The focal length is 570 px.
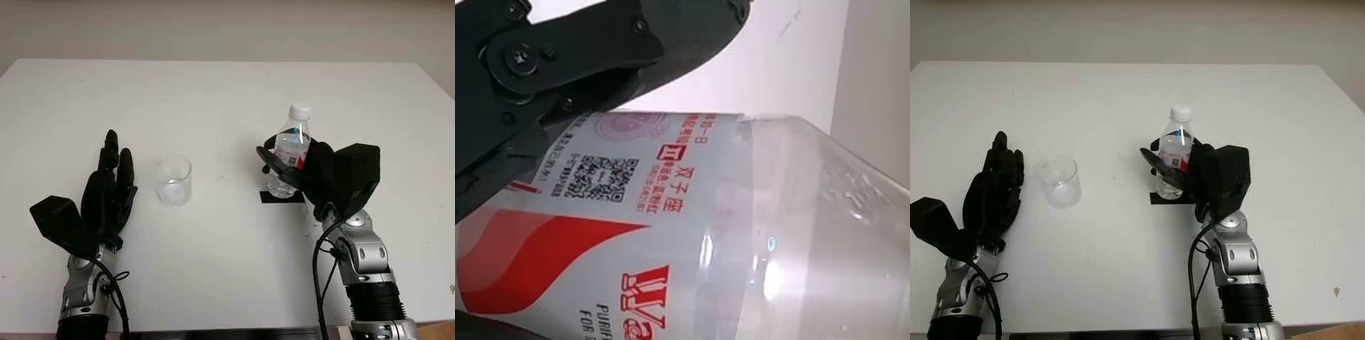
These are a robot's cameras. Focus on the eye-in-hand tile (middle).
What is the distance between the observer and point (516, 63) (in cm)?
7.8

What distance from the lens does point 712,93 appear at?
427 millimetres

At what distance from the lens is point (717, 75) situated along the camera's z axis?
0.439 metres

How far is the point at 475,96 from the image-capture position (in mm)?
76
